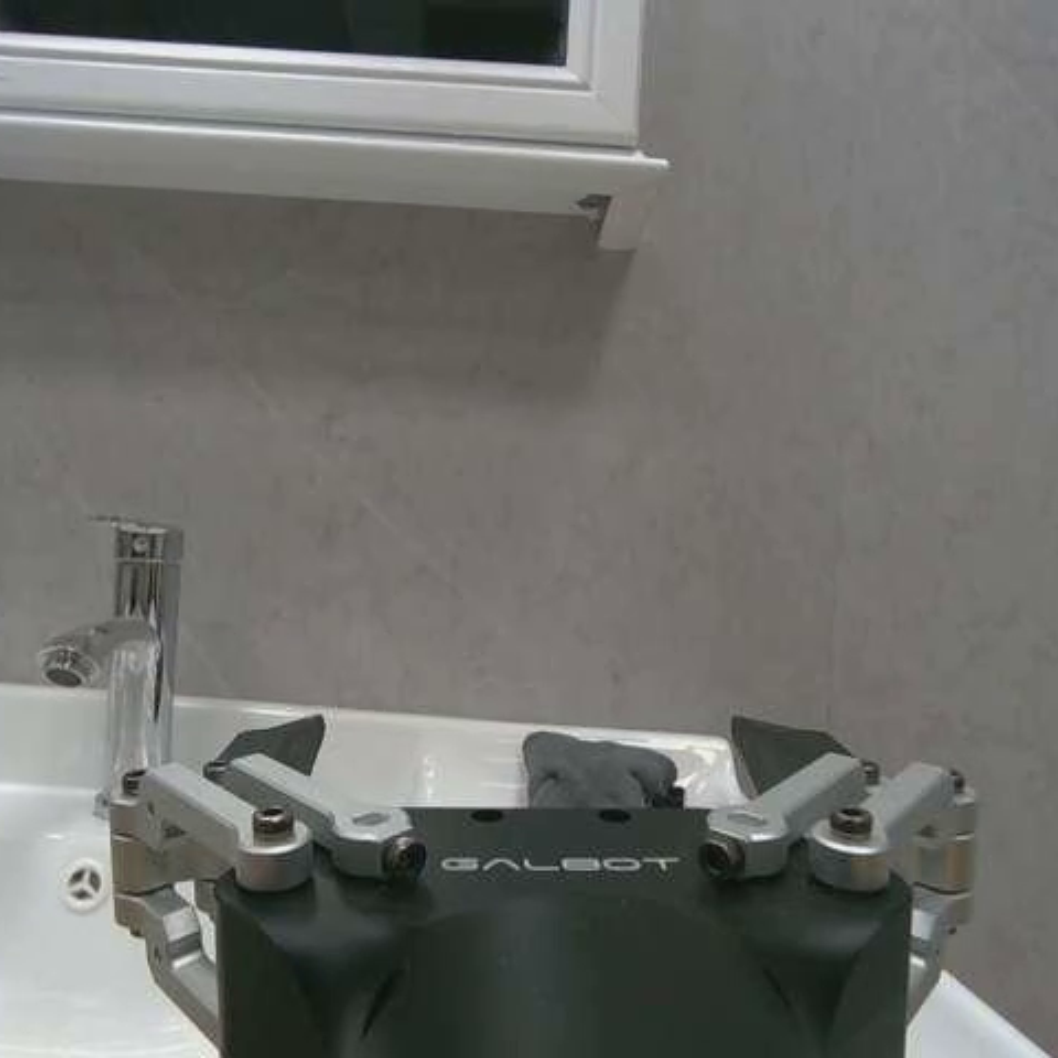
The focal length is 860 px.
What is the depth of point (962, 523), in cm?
64.5
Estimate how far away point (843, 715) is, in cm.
64.2
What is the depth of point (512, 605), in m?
0.648
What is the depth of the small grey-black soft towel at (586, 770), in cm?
56.4
